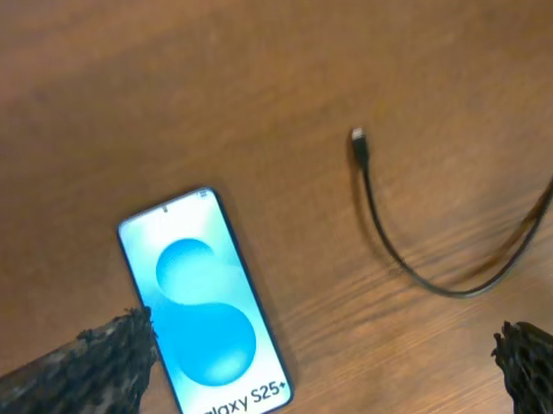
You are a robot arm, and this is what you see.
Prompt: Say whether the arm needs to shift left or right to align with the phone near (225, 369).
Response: left

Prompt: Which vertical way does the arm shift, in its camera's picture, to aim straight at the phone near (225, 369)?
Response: down

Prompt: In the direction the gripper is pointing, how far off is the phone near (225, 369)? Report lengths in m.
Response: 0.112

